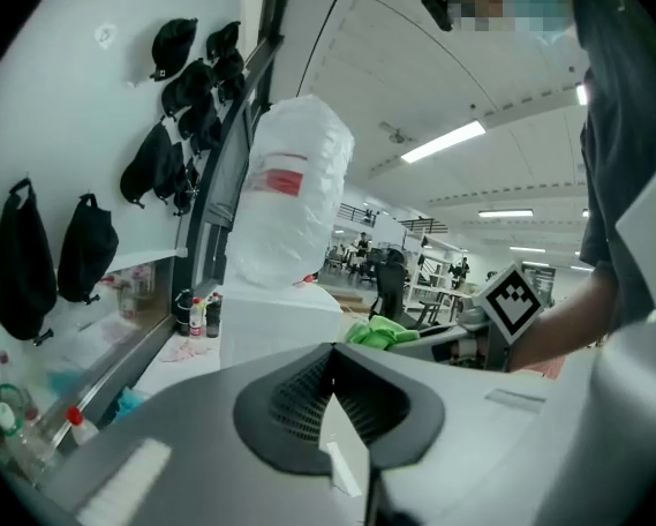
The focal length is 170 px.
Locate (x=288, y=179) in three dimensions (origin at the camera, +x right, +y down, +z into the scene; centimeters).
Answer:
(-8.6, -18.2, 35.1)

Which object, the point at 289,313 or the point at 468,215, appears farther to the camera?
the point at 468,215

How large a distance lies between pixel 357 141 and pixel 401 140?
1.026 metres

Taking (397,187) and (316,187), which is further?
(397,187)

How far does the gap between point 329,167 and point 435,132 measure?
2.520 metres

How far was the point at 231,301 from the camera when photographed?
31.7 centimetres

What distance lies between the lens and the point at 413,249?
368.5 cm

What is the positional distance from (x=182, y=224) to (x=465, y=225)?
592.4 cm

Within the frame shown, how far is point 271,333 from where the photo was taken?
1.161 feet

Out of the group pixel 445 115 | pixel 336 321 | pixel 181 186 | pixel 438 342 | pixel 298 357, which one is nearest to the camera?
pixel 298 357

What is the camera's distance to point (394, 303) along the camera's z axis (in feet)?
4.976

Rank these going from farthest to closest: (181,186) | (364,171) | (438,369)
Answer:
1. (364,171)
2. (181,186)
3. (438,369)

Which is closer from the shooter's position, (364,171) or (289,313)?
(289,313)

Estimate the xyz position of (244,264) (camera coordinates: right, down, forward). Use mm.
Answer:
(-177, 4, 352)

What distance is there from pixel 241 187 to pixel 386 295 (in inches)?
72.05

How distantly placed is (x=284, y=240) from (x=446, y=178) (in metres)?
3.689

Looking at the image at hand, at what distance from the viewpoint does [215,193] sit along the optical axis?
105.9 cm

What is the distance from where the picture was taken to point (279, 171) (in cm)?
35.0

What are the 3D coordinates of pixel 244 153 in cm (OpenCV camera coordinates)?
(-81.4, -106.2, 143.7)

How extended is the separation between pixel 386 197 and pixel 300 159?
475.9 cm

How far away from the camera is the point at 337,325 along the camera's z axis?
0.414 metres

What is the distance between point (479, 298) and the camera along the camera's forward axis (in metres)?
0.149

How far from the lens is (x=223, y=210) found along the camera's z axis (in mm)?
1280
